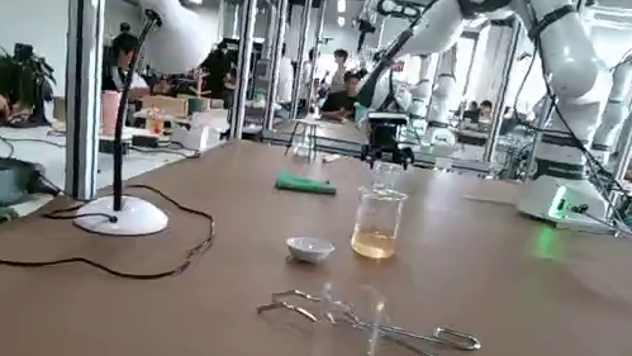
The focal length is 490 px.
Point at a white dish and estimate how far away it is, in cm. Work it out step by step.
Position in the image: (307, 248)
Opposite edges: (289, 250), (333, 250)
Span in the image = 333 − 289 = 44 px
Real span ≈ 6.2 cm
Depth = focal length × real span / span in the image = 490 × 6.2 / 44 = 69.0 cm
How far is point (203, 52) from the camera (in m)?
0.781
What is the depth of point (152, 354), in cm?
42.3
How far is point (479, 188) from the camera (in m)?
1.601
